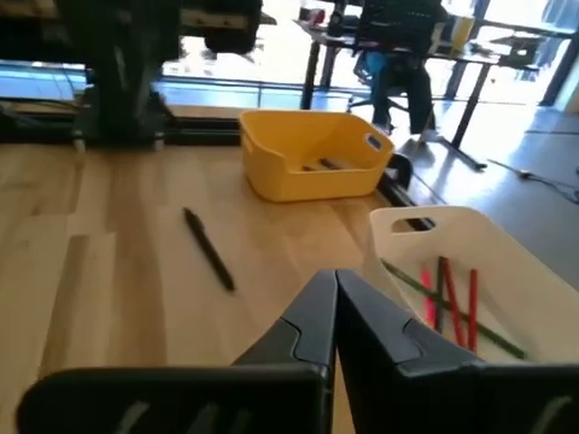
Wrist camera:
Give me the range from the camera to point [462, 199]. Looks like 2.43 m.
Between point [244, 92] and point [559, 115], how far is it? About 3.87 m.
What's the distance from my viewpoint to point [244, 92]? 3.37 m or so.
How far from the camera would you say point [387, 123] is? It's about 3.21 m away.
Estimate the camera's range to point [331, 122]. Maybe 0.61 m.
How far is point [387, 123] from point [462, 199]? Looks like 1.06 m.
Measure point [331, 122] to point [279, 306], straight line. The distance is about 0.35 m.
